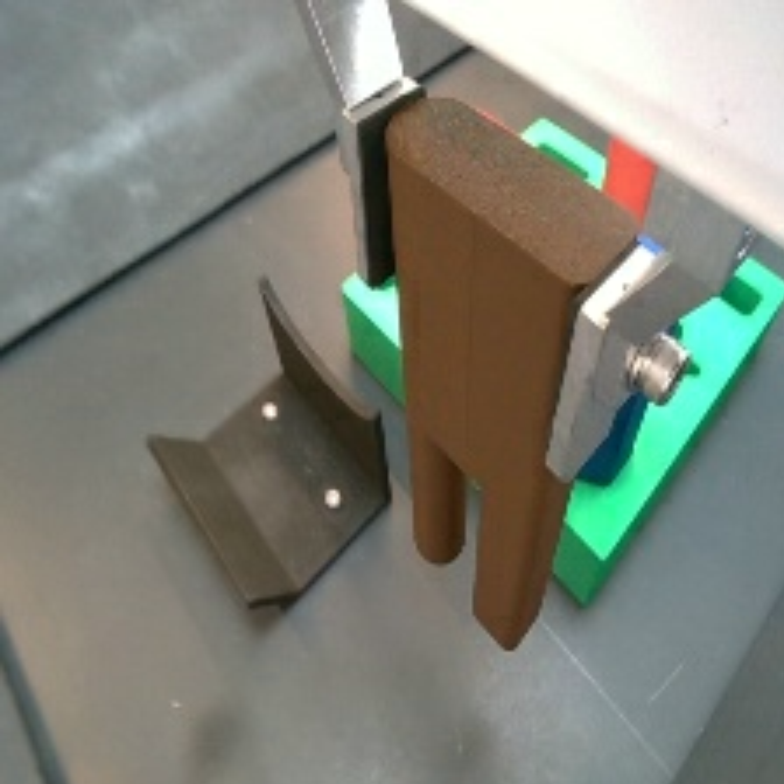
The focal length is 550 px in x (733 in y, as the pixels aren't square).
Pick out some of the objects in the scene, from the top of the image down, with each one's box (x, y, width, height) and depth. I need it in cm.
1. red plastic part: [602, 136, 52, 88]; 38.2 cm
2. black curved bracket: [147, 280, 241, 329]; 37.8 cm
3. blue plastic part: [578, 392, 70, 94]; 30.2 cm

